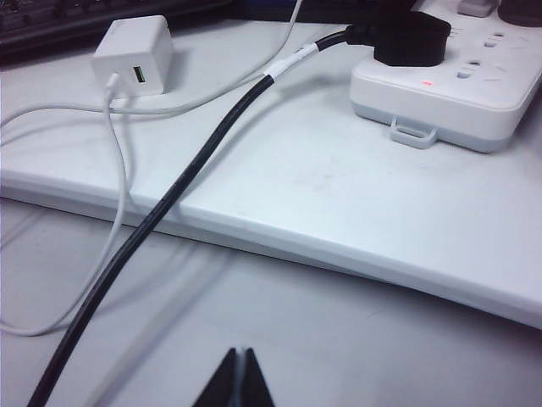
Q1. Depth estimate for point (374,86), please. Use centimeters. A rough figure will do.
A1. Roughly 21 cm.

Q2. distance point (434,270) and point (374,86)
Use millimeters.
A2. Just about 106 mm.

